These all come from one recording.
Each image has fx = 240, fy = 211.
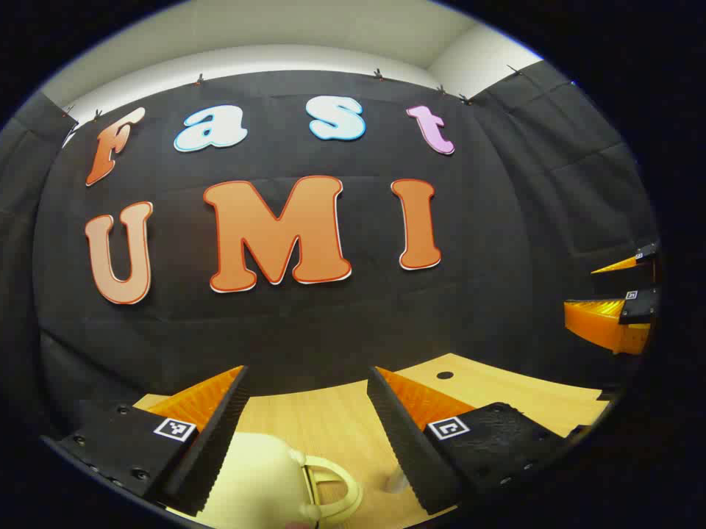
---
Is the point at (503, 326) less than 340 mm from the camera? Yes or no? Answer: No.
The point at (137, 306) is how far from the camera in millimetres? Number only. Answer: 459
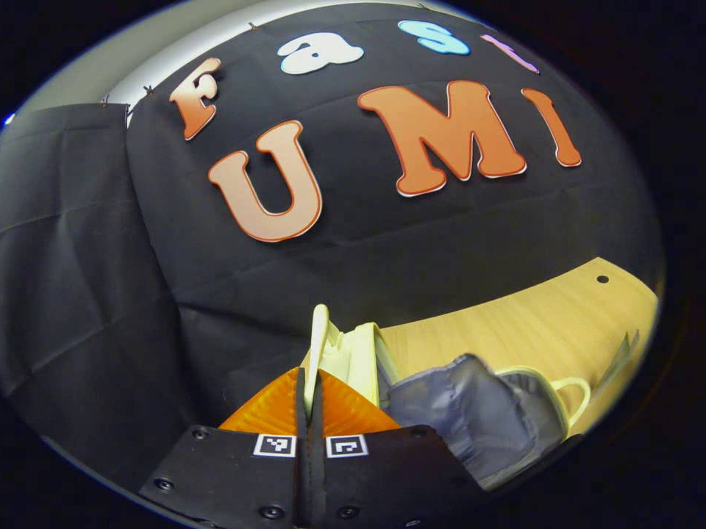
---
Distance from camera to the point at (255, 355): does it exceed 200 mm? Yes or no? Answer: Yes.
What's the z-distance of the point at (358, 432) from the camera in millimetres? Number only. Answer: 74
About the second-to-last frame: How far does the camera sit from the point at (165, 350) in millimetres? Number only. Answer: 488
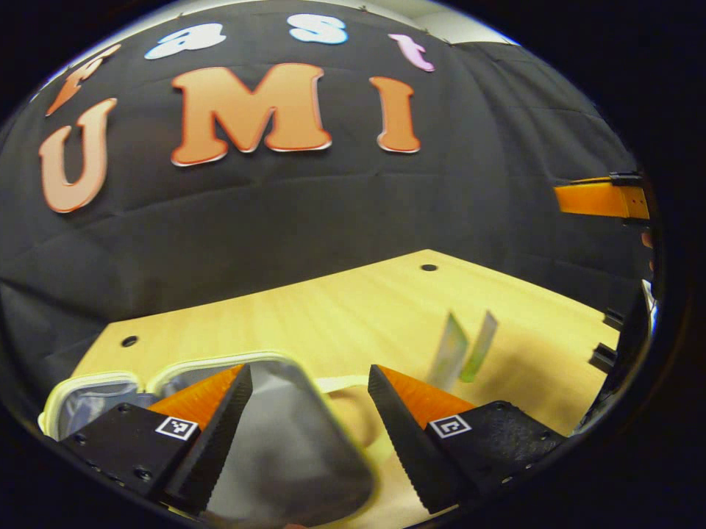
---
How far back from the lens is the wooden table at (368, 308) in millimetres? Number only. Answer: 517
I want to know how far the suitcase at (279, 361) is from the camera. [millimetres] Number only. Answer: 284
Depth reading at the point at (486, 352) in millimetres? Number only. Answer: 260
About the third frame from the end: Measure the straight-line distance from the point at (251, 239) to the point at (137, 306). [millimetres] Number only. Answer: 425
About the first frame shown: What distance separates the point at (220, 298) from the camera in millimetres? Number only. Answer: 553
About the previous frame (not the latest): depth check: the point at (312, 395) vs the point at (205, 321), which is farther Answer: point at (205, 321)
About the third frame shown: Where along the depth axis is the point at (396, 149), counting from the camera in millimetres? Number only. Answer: 611
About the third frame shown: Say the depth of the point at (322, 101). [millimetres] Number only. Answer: 465
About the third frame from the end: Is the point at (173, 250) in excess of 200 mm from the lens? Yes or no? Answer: Yes.
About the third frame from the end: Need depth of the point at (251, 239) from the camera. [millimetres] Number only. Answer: 563
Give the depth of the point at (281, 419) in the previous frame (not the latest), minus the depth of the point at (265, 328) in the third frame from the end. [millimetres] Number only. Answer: -515
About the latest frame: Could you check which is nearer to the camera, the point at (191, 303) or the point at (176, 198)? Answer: point at (176, 198)
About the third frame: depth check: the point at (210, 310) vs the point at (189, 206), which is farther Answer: point at (210, 310)
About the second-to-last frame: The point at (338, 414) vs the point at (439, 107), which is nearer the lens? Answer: point at (338, 414)
